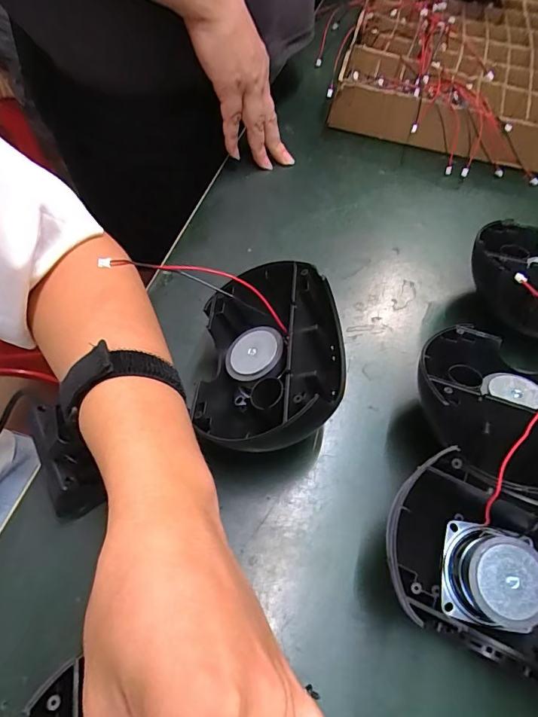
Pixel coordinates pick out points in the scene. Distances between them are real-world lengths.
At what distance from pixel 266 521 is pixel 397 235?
0.294 metres

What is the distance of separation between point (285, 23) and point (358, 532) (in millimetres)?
477

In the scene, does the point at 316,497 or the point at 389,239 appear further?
the point at 389,239

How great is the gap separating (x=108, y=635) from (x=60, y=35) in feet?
1.671

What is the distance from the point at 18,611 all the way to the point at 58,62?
1.623ft

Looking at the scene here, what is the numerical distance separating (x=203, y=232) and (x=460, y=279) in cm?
24.4

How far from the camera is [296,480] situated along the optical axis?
297 millimetres

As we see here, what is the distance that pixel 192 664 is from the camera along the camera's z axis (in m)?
0.135

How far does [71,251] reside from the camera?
294 mm

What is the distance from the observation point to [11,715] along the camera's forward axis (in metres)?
0.225

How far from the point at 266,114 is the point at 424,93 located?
16.4cm

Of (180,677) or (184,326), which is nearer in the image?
(180,677)

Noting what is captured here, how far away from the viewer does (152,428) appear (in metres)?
0.218

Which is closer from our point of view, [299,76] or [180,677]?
[180,677]

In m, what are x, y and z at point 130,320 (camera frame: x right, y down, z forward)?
(-0.087, -0.024, 0.275)

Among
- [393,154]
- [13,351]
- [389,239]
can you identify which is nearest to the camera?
[389,239]

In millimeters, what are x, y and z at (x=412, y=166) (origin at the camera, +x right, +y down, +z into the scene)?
(159, -212, 485)

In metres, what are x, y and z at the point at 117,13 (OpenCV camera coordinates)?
(-0.130, -0.298, 0.379)

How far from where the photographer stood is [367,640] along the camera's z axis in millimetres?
252

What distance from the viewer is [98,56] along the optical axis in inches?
16.67

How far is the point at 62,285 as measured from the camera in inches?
11.02

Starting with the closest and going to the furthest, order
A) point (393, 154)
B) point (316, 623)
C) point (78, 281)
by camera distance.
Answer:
point (316, 623) < point (78, 281) < point (393, 154)

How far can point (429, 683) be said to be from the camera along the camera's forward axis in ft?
0.799
